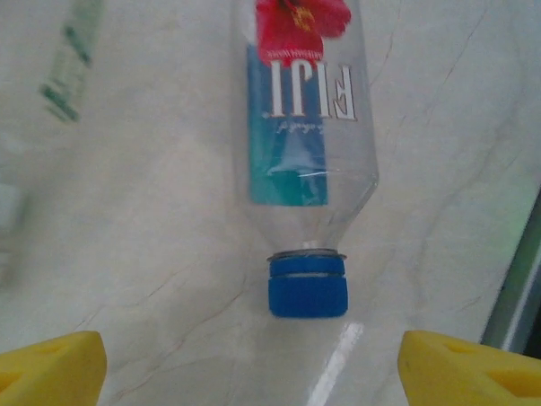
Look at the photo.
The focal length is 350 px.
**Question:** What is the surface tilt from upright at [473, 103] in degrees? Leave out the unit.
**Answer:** 90

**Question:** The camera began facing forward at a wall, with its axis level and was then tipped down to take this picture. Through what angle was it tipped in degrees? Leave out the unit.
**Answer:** 70

